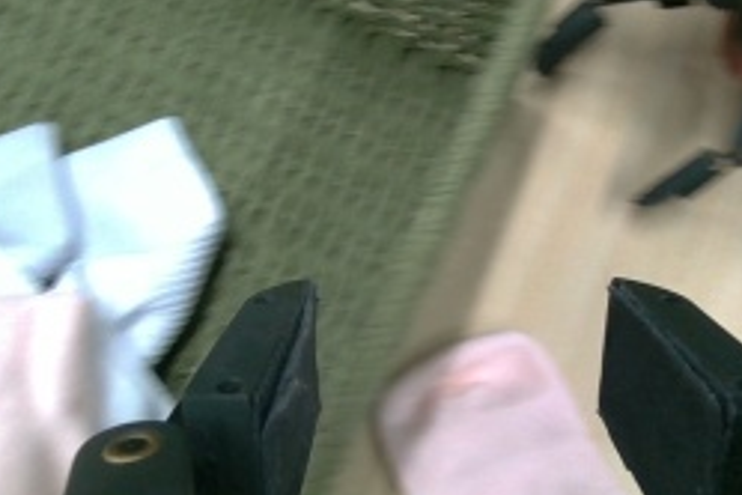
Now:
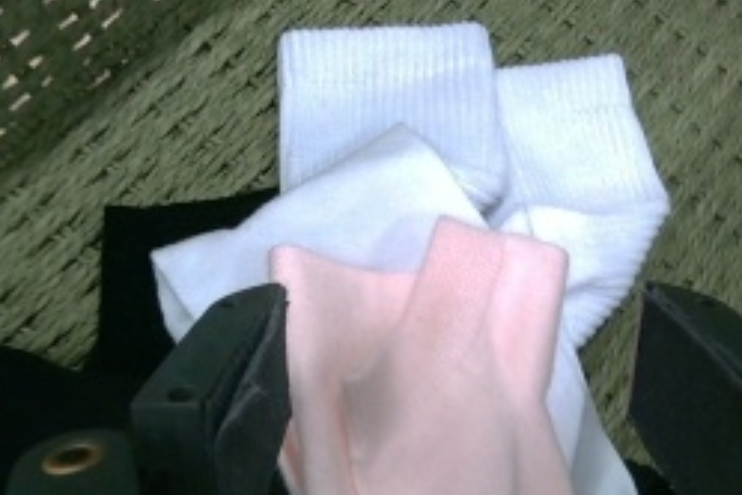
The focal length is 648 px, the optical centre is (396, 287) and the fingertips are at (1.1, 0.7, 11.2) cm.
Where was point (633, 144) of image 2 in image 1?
[193, 184]
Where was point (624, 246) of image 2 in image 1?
[179, 268]
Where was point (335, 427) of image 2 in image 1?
out of view
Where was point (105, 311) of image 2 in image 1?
out of view
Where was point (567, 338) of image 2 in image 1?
[129, 355]
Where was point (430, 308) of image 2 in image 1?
out of view
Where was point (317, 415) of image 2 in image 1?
out of view
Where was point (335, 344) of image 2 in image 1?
out of view
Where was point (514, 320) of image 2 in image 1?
[41, 358]
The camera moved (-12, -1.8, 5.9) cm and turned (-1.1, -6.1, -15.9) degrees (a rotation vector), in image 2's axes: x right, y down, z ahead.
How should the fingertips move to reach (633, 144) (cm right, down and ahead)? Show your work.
Match in image 1: (193, 184)
Lens distortion: small
Corrected for the turn = (193, 184) rotated by (1.1, 6.1, 15.9) degrees = (302, 133)
Disparity in x = 302 - 633 = -331 px
Pixels from centre = 302 - 396 = -94 px
Depth = (focal length * move right - pixels from centre * move ahead) / disparity = (648 * (-12) - (-94) * 5.9) / (-331) = (-7776 - (-554.6)) / (-331) = -7221.4 / (-331) = 21.8 cm
Right of the camera = (x - centre x) * depth / focal length = (633 - 396) * 21.8 / 648 = 8.0 cm
Down from the camera = (y - centre y) * depth / focal length = (144 - 287) * 21.8 / 648 = -4.8 cm
From the fingertips = (right, down, depth) - fingertips = (8.0, -4.8, 21.8) - (1.1, 0.7, 11.2) = (6.9, -5.5, 10.6) cm
Is that point where the fingertips would close? no
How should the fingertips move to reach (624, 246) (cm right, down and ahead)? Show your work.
Match in image 1: (179, 268)
Lens distortion: small
Corrected for the turn = (179, 268) rotated by (1.1, 6.1, 15.9) degrees = (267, 209)
Disparity in x = 267 - 624 = -357 px
Pixels from centre = 267 - 396 = -129 px
Depth = (focal length * move right - pixels from centre * move ahead) / disparity = (648 * (-12) - (-129) * 5.9) / (-357) = (-7776 - (-761.1)) / (-357) = -7014.9 / (-357) = 19.6 cm
Right of the camera = (x - centre x) * depth / focal length = (624 - 396) * 19.6 / 648 = 6.9 cm
Down from the camera = (y - centre y) * depth / focal length = (246 - 287) * 19.6 / 648 = -1.2 cm
From the fingertips = (right, down, depth) - fingertips = (6.9, -1.2, 19.6) - (1.1, 0.7, 11.2) = (5.8, -1.9, 8.4) cm
Is that point where the fingertips would close? no
